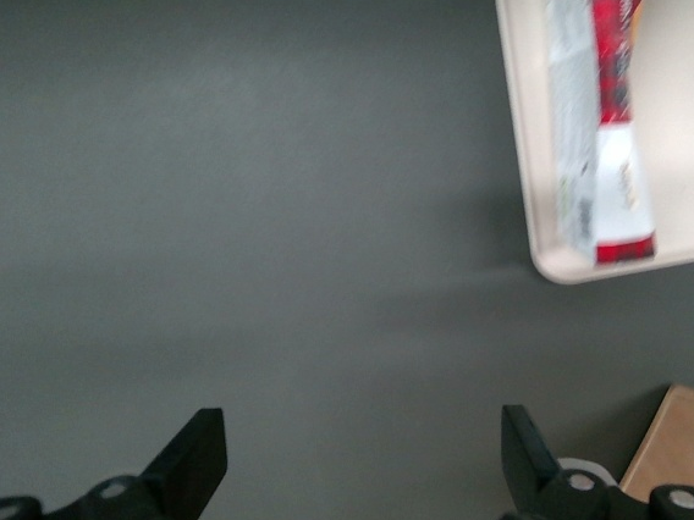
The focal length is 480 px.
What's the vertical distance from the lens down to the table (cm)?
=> 40.1
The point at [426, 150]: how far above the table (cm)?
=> 0.0
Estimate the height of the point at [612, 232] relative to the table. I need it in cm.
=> 9.4
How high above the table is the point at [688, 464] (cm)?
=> 7.1
